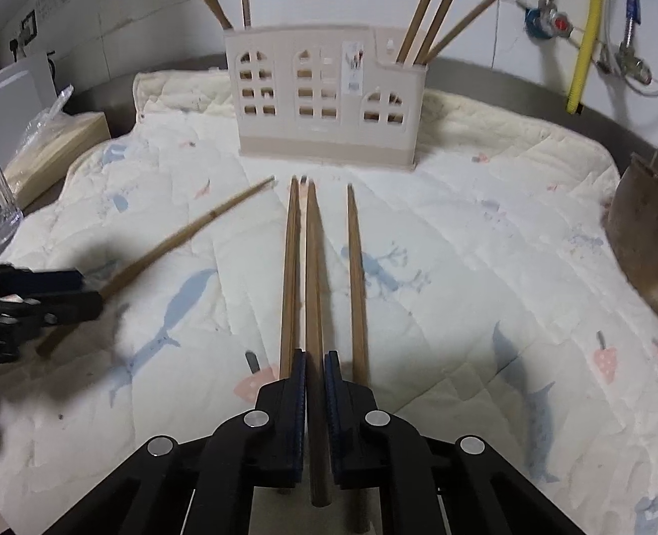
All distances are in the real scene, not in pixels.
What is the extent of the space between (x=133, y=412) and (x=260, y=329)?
0.08 metres

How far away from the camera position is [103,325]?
156mm

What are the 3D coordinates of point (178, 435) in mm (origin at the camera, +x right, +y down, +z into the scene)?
(-68, 76, 114)

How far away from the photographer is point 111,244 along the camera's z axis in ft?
0.70

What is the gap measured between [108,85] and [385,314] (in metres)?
0.62

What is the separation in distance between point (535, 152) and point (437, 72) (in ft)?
0.52

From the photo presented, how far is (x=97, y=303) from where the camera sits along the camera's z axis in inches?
5.60

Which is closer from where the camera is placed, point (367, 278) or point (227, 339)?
point (227, 339)

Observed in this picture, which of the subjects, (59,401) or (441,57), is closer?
(59,401)

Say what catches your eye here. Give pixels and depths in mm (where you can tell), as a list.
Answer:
- beige utensil holder (326,101): 258 mm
- yellow pipe (592,25)
- chopstick (314,292): 171 mm
- wooden box (56,146)
- quilted cloth (487,267): 195 mm

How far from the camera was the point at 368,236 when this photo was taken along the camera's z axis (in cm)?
21.6

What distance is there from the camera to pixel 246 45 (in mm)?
230

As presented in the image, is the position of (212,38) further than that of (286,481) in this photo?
Yes

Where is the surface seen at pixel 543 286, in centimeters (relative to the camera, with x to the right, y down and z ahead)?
(15.5, 1.1, 18.3)

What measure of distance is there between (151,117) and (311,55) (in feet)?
1.08

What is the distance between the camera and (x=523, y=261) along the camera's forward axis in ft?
0.66

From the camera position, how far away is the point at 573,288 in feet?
0.60

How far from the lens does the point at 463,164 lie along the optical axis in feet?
1.04
